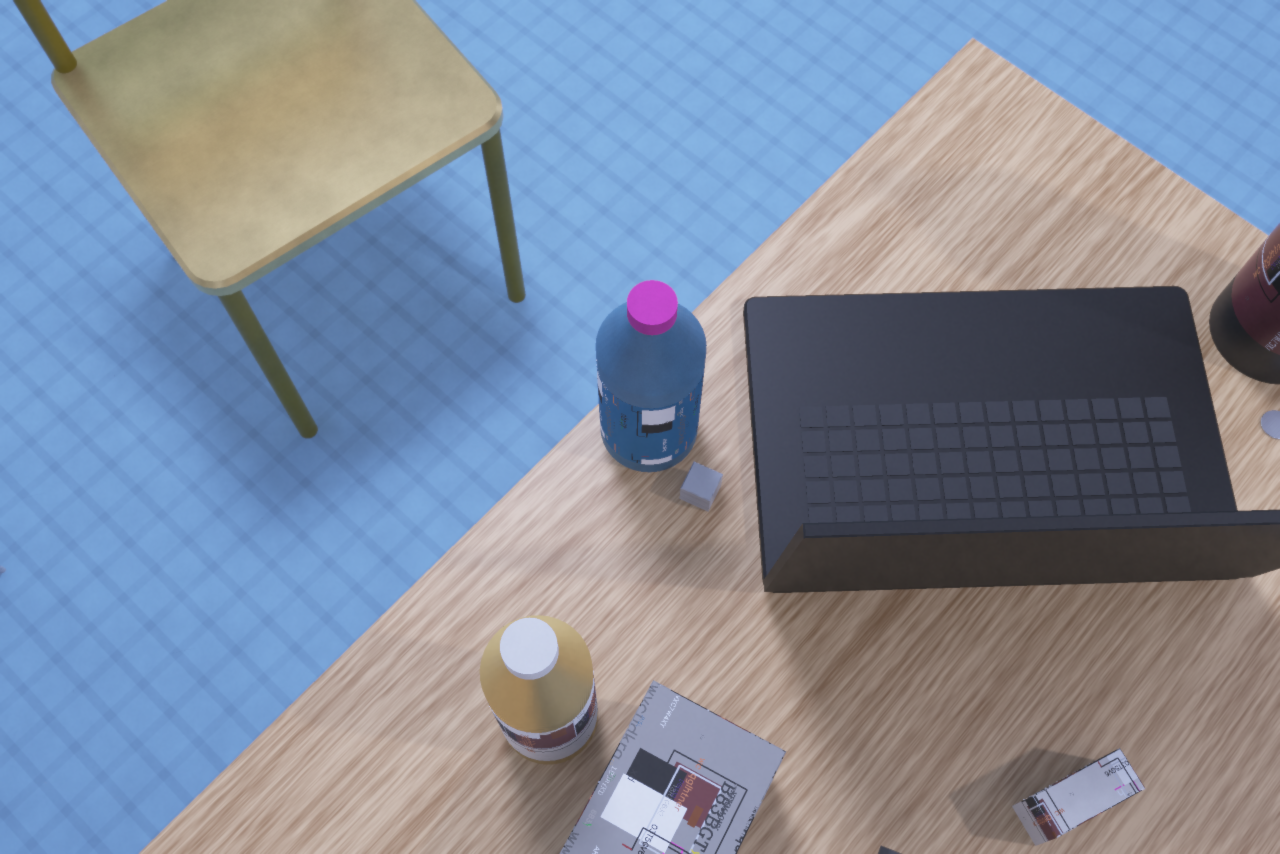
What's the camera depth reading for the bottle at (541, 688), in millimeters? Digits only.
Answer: 698
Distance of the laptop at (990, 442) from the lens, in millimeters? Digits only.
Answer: 913
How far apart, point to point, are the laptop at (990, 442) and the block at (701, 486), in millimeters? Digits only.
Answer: 208
